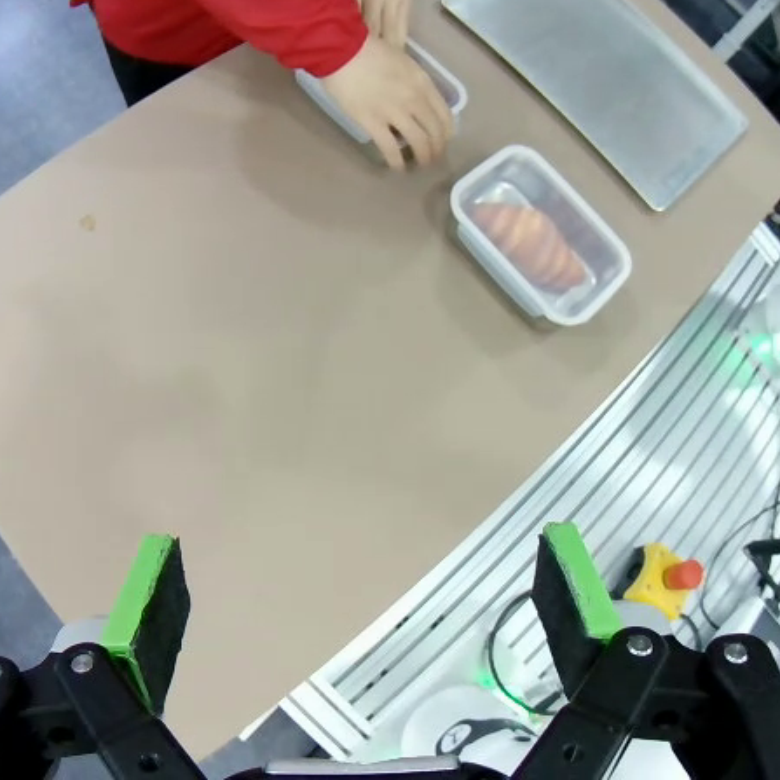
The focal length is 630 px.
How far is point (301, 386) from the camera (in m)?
0.607
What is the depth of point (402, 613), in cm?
70.1
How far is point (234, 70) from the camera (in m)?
0.686
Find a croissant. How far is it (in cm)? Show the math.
Pixel: (526, 234)
Endpoints: (495, 202), (573, 287)
Size in the image = √((573 - 495)² + (287 - 202)²) = 115 px
True size ≈ 12.7 cm
Depth = focal length · true size / size in the image = 630 · 12.7 / 115 = 69.6 cm
